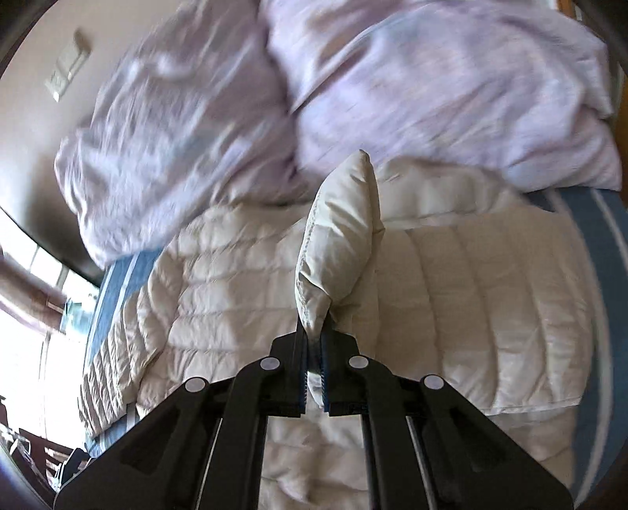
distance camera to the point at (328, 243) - 11 centimeters.
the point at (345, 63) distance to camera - 20 centimeters.
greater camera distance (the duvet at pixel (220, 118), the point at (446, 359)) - The duvet at pixel (220, 118).
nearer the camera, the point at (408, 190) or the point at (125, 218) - The point at (408, 190).
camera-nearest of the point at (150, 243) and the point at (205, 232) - The point at (205, 232).
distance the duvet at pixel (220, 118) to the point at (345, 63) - 17 centimeters.
